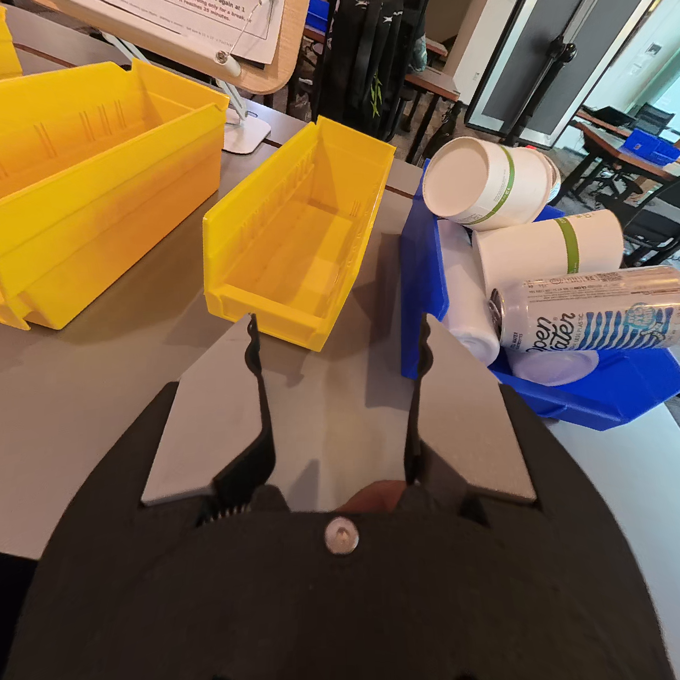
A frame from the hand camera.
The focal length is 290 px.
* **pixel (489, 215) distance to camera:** 27cm.
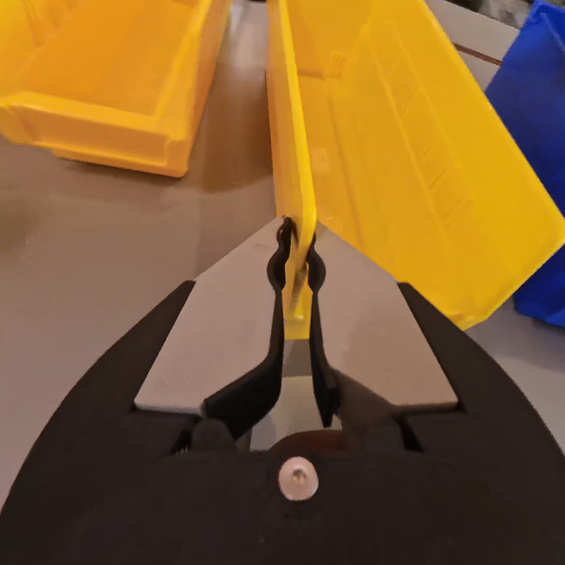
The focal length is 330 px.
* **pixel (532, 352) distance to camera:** 22cm.
